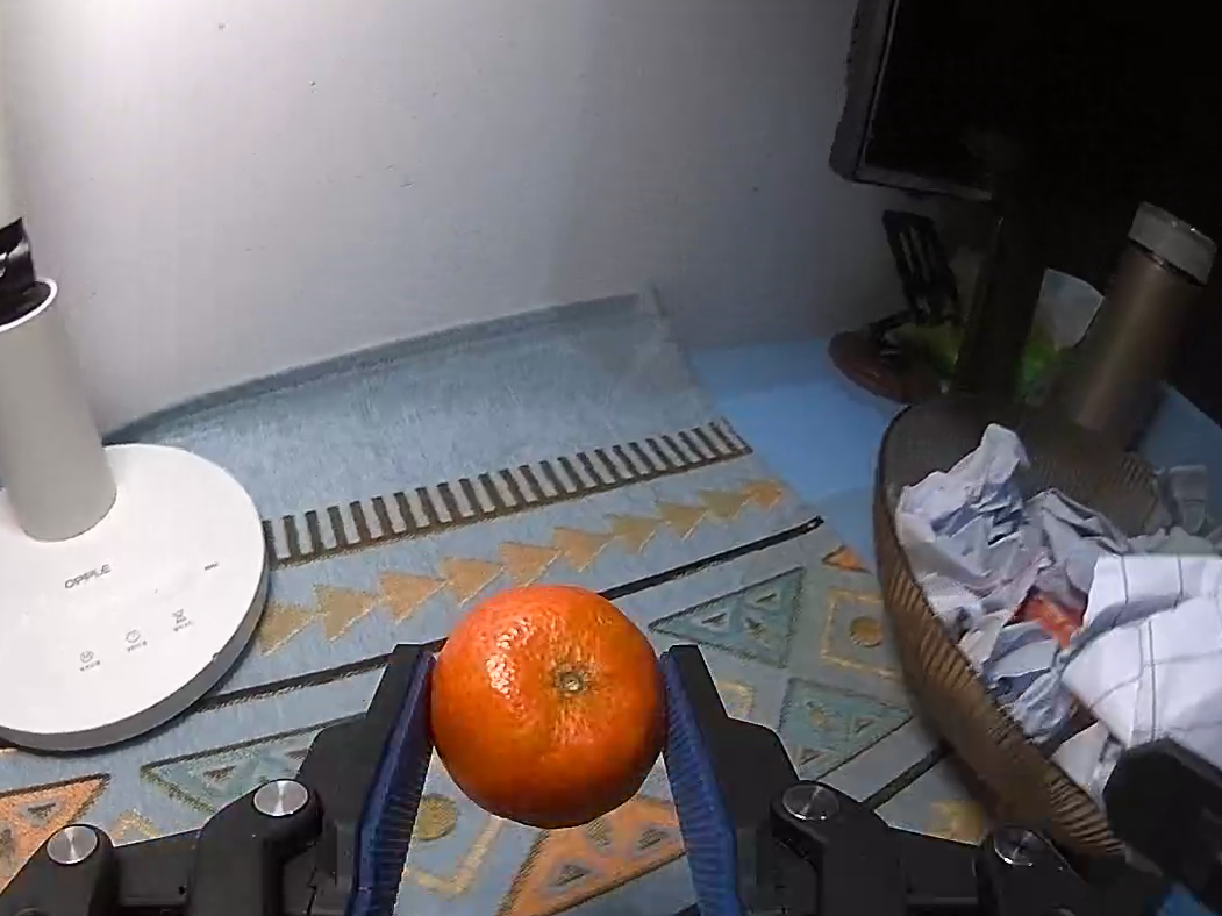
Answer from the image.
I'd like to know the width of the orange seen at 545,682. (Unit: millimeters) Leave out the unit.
36
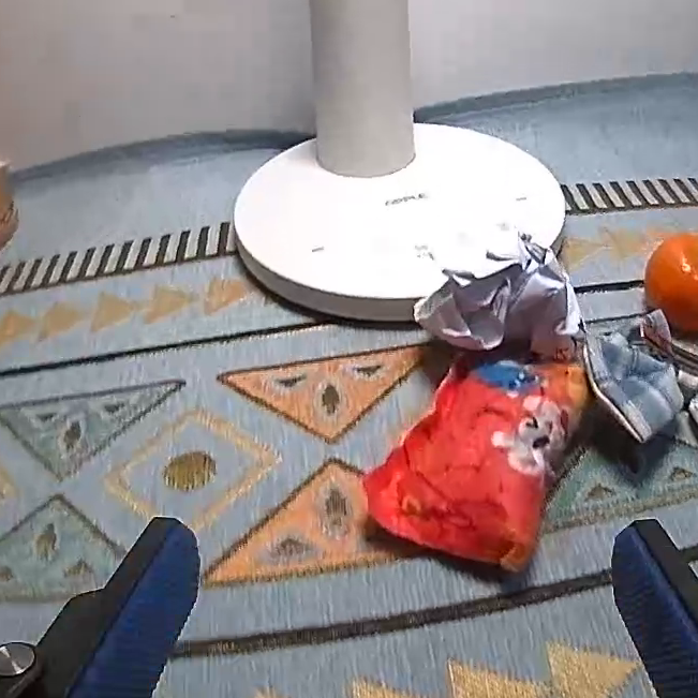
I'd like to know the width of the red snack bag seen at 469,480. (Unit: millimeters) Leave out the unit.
48
